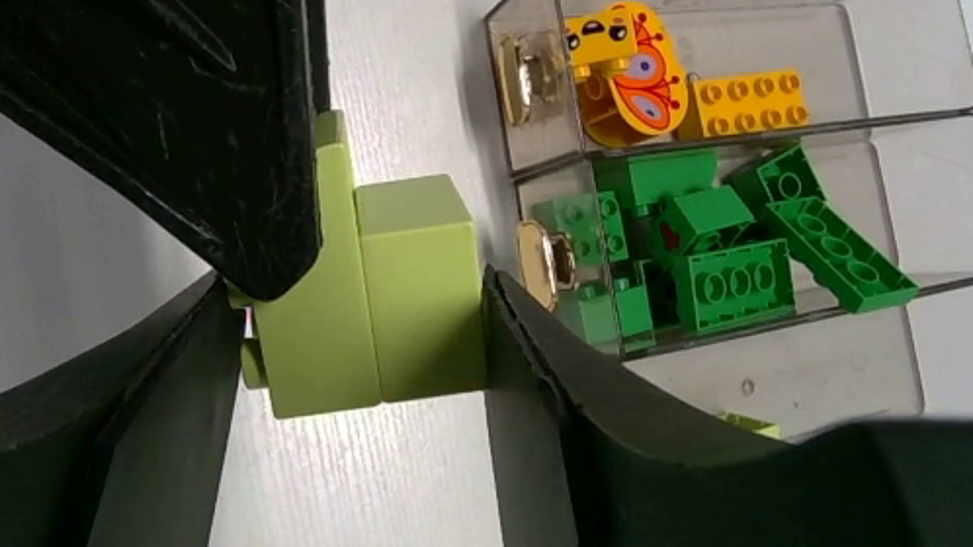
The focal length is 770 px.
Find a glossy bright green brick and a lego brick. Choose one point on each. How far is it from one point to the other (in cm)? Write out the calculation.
Glossy bright green brick: at (731, 288), depth ~ 32.9 cm
Lego brick: at (866, 282), depth ~ 32.2 cm
Offset in the image plane ~ 5.5 cm
Depth offset = 32.9 - 32.2 = 0.7 cm
Distance = sqrt(offset in the image plane**2 + depth offset**2) = sqrt(5.5**2 + 0.7**2) = 5.5 cm
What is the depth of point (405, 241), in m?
0.124
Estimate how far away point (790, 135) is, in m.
0.331
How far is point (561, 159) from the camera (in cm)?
30.7
